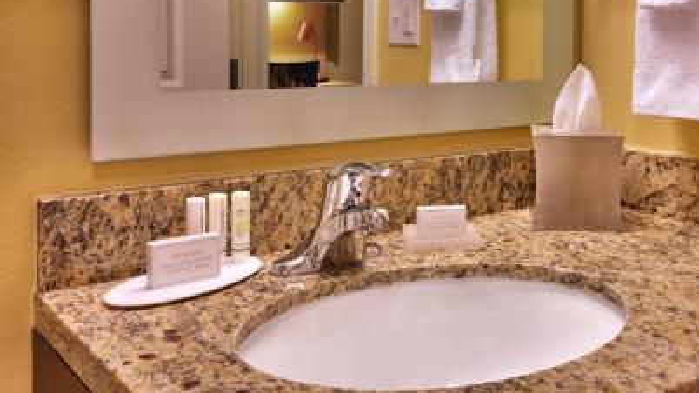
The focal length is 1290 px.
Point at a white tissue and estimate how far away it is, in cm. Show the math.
Position in the image: (578, 103)
Opposite edges: (572, 129), (585, 66)
Size in the image = sqrt((585 - 572)^2 + (129 - 66)^2) = 64 px
Actual size ≈ 8.9 cm
Distance from the camera = focal length * actual size / size in the image = 1290 * 8.9 / 64 = 179.4 cm
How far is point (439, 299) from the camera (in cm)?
163.1
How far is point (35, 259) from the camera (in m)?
1.508
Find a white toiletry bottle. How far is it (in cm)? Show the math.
Position in the image: (240, 225)
Opposite edges: (240, 192), (240, 261)
Size in the image = 261 - 192 = 69 px
Actual size ≈ 8.6 cm
Distance from the camera = focal length * actual size / size in the image = 1290 * 8.6 / 69 = 160.8 cm
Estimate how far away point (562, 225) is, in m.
1.816
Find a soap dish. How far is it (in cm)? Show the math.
Position in the image: (179, 291)
Opposite edges: (103, 301), (261, 265)
Size in the image = sqrt((261 - 103)^2 + (301 - 265)^2) = 162 px
Actual size ≈ 18.7 cm
Distance from the camera = focal length * actual size / size in the image = 1290 * 18.7 / 162 = 148.9 cm
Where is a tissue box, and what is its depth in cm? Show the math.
Position in the image: (578, 179)
Opposite edges: (571, 131), (583, 230)
Size in the image = sqrt((583 - 571)^2 + (230 - 131)^2) = 100 px
Actual size ≈ 14.0 cm
Distance from the camera = focal length * actual size / size in the image = 1290 * 14.0 / 100 = 180.6 cm
